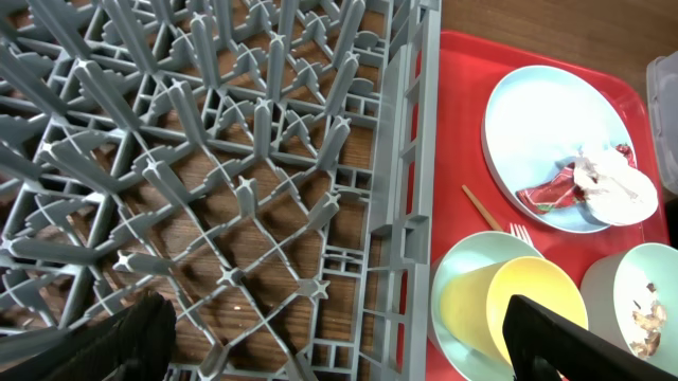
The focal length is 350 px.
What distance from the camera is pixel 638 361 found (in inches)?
2.38

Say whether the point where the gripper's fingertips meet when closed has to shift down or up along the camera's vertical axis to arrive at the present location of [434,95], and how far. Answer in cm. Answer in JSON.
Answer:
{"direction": "up", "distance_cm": 10.1}

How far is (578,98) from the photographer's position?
0.383 m

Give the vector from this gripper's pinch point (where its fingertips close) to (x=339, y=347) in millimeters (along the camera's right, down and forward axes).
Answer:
(1, 87, 171)

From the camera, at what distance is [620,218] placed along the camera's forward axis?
32.6cm

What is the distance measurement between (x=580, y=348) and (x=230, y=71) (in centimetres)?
31.8

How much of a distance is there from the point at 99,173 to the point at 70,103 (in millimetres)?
80

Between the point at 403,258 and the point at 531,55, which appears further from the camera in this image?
the point at 531,55

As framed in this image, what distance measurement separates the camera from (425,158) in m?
0.224

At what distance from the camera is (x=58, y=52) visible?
272 millimetres

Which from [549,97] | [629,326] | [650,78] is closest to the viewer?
[629,326]

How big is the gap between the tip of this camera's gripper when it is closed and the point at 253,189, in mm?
127

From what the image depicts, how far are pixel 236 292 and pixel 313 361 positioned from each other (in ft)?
0.257

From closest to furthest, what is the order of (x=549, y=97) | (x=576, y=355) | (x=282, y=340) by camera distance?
(x=576, y=355) → (x=282, y=340) → (x=549, y=97)

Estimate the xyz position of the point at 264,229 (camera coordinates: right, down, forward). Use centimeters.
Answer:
(-5.9, 2.9, 27.0)

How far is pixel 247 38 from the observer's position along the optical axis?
0.323m

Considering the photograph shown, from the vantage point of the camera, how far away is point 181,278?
0.262 m

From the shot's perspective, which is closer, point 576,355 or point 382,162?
point 576,355

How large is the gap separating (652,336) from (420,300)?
298mm

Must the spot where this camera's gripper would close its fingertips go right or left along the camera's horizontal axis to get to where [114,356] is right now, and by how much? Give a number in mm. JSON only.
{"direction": "left", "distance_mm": 46}

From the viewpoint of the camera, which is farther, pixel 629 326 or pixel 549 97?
pixel 549 97

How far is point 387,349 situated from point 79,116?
0.284 metres

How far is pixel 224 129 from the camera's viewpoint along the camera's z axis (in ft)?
0.965

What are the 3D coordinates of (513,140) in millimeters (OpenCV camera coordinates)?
(182, -54, 360)

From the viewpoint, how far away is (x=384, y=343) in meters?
0.226

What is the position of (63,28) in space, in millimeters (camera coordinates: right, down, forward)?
(-197, -117, 242)

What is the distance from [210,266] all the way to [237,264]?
0.021m
